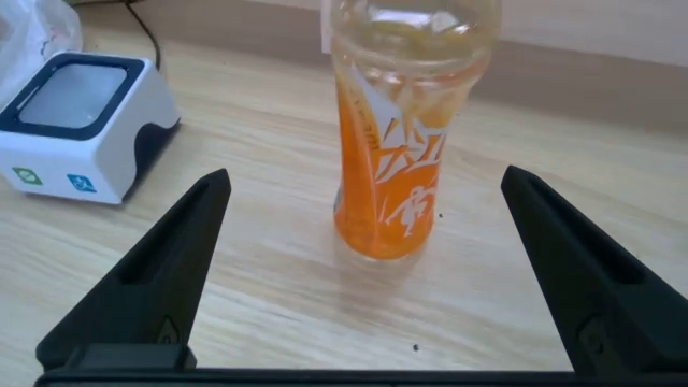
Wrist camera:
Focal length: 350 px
Prompt: Can you tell how far the bottle located at column 403, row 140 is from the camera? Answer in inches. Number only.
Response: 6.3

Prompt: Can you tell how far pixel column 311, row 211 is from the camera? Answer in inches. Number only.
Response: 11.2

Prompt: Can you tell how far pixel column 109, row 91 is from the camera? Answer in inches. Number only.
Response: 11.1

Prompt: Can you tell how far pixel column 141, row 264 is from the camera? Answer in inches. Number only.
Response: 3.3

Prompt: Can you tell how far pixel column 102, row 347 is from the camera? Answer in inches. Number only.
Response: 2.6

Prompt: Can you tell how far pixel column 421, row 249 is from the camera? Answer in inches. Number only.
Response: 10.3

Prompt: Tell me the distance between the camera and pixel column 169, row 368. Answer in inches. Number only.
Response: 2.4

